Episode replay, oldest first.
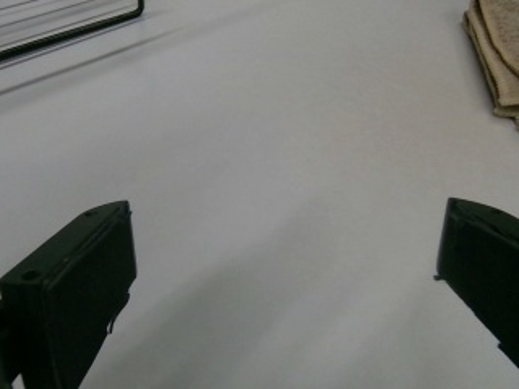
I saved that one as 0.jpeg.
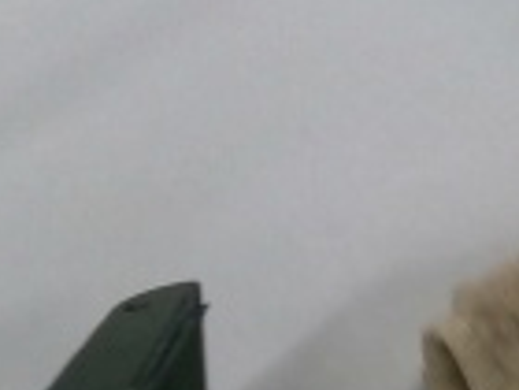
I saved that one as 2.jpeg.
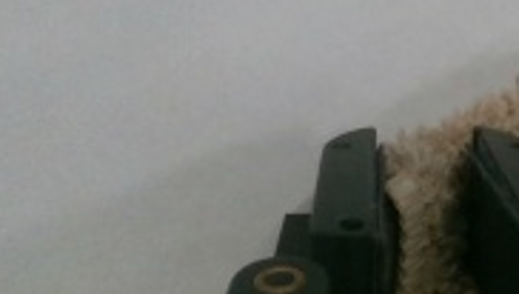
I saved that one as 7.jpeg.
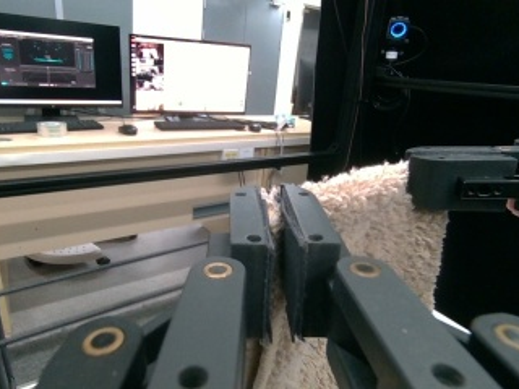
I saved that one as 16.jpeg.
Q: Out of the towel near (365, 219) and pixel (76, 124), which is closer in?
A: The towel near (365, 219) is closest.
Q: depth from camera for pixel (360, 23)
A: About 54.7 in from the camera.
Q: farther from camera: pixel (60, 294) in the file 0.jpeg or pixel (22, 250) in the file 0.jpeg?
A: That would be pixel (22, 250) in the file 0.jpeg.
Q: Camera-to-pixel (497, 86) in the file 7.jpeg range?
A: About 4.9 in from the camera.
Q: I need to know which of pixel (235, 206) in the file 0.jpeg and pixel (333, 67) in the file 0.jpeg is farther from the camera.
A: Pixel (333, 67) in the file 0.jpeg is deeper.
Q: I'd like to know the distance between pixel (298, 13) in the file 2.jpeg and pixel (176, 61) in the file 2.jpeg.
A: Around 1.2 in, point to point.
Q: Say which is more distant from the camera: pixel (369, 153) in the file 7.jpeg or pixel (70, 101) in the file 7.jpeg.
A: It would be pixel (70, 101) in the file 7.jpeg.
